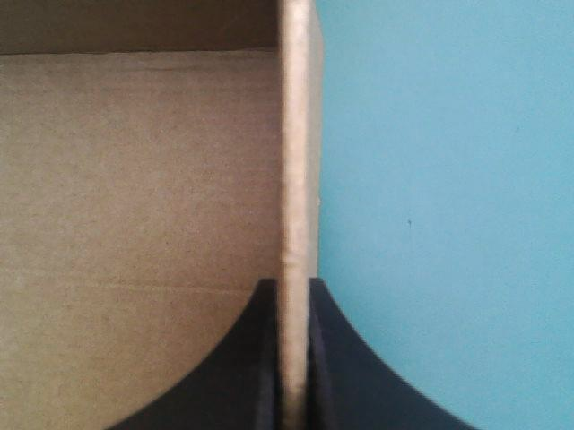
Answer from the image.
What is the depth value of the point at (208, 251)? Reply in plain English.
From where the picture was taken, the point at (208, 251) is about 7.2 in away.

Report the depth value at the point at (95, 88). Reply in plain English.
From the viewpoint of this photo, the point at (95, 88) is 7.1 in away.

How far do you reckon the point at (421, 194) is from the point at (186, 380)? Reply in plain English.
Measured point to point, the point at (421, 194) and the point at (186, 380) are 8.8 in apart.

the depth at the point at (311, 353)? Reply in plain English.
The distance between the camera and the point at (311, 353) comes out to 3.3 in.

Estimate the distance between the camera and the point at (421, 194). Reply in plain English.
Measured from the camera, the point at (421, 194) is 10.7 in away.

